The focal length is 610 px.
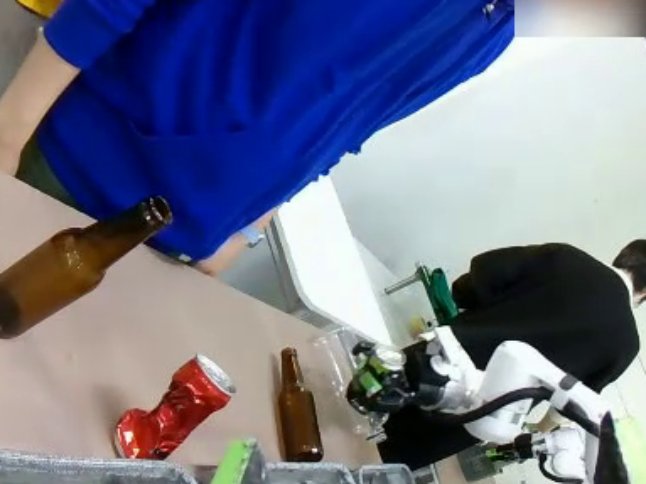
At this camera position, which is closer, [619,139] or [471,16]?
[471,16]

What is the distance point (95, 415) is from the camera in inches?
21.20

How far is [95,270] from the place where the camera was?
0.444 meters

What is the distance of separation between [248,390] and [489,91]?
2311 millimetres

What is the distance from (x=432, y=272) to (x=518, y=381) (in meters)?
1.368

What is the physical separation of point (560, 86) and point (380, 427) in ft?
7.332

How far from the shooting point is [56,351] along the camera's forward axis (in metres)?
0.533

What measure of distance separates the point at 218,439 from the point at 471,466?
1.915m

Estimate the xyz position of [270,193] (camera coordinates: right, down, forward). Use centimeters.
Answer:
(-6.6, -6.2, 77.4)

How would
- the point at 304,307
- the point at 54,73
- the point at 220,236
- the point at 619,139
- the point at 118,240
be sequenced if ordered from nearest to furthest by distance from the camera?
the point at 118,240 → the point at 54,73 → the point at 220,236 → the point at 304,307 → the point at 619,139

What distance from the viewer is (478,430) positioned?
3.312 ft

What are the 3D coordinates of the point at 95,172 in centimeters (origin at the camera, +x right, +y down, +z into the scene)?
(-28.3, -8.8, 72.4)

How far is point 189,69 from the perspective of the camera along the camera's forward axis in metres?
0.663

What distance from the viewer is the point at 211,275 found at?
3.020 ft

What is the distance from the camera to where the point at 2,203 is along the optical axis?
55.2cm

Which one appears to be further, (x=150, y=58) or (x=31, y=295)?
(x=150, y=58)

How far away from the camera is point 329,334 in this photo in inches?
50.56

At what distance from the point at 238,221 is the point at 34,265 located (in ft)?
1.233

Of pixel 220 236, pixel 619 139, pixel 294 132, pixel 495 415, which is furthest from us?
pixel 619 139

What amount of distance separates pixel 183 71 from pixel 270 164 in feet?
0.507

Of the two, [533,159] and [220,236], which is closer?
[220,236]

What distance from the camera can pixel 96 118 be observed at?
0.701m

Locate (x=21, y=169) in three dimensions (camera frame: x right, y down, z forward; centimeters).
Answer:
(-40.3, -10.1, 74.8)
